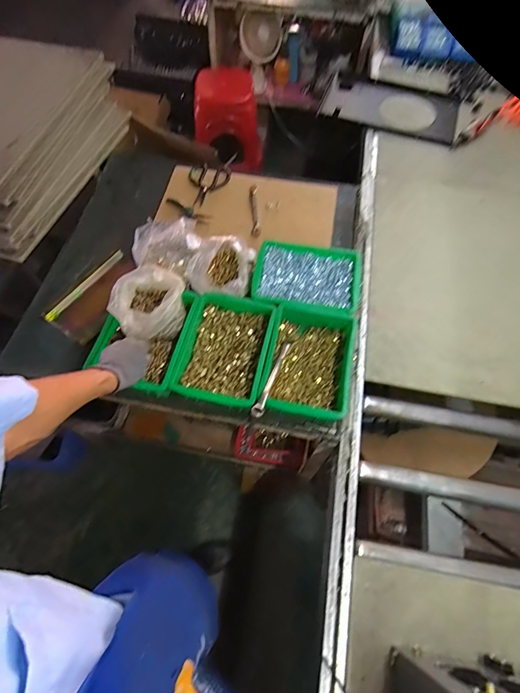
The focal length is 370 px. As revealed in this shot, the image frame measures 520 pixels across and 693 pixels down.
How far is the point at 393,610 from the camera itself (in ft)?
2.09

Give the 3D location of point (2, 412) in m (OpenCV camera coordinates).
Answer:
(-0.222, 0.057, 0.314)

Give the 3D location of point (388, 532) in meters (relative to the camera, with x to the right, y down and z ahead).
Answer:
(0.364, 0.525, 1.032)

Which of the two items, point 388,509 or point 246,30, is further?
point 246,30

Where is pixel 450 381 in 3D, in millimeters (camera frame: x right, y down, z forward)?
(435, 81, 834)

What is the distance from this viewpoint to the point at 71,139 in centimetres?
103.6

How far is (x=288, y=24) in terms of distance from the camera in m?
2.09

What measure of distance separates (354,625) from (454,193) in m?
1.15

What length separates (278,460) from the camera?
3.531 ft

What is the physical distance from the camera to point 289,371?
81.5cm

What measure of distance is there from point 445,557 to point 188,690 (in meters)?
0.53

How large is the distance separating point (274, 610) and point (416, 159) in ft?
5.10

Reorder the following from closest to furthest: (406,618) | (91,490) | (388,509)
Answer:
(406,618)
(388,509)
(91,490)

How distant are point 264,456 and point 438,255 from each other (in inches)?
29.74

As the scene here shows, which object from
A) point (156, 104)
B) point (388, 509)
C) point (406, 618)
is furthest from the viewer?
point (156, 104)

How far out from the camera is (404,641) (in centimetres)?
60.8

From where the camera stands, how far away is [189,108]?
2.18 metres

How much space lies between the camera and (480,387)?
0.83m

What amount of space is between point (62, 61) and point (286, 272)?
107.2 centimetres

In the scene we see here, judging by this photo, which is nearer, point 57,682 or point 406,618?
point 57,682

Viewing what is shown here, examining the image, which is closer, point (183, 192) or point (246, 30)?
point (183, 192)

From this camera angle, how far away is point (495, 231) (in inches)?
41.30

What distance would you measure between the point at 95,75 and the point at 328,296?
96.3 centimetres
